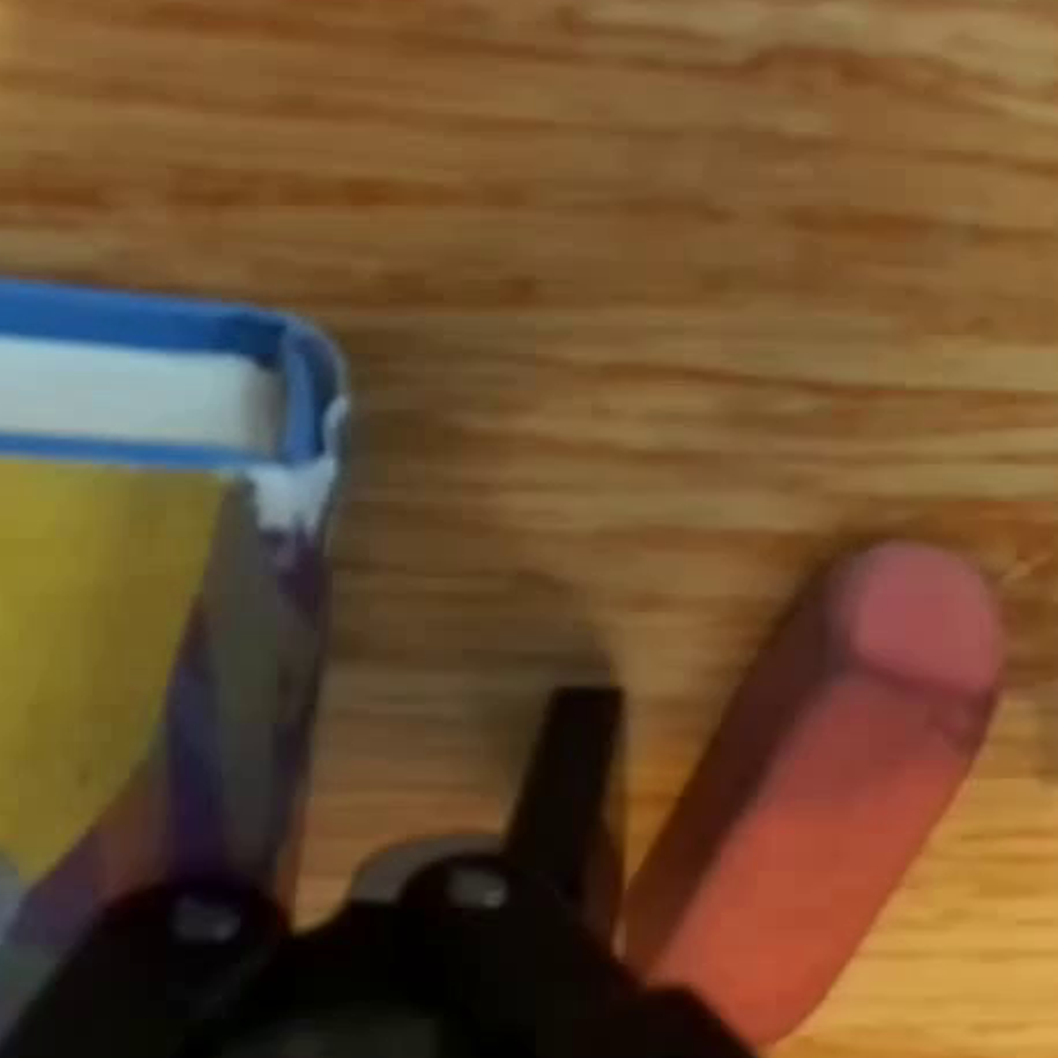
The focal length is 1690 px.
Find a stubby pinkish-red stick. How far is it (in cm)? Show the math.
Pixel: (821, 811)
Endpoints: (724, 719), (926, 845)
Apparent size = √((926 − 724)² + (845 − 719)²) = 238 px
Real size ≈ 2.2 cm
Distance from the camera = focal length × real size ÷ apparent size = 1690 × 2.2 ÷ 238 = 15.6 cm
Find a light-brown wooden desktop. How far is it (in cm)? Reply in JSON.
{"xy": [675, 109], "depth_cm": 13.6}
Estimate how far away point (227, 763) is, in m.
0.123
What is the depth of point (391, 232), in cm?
13.7
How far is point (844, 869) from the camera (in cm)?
16.0
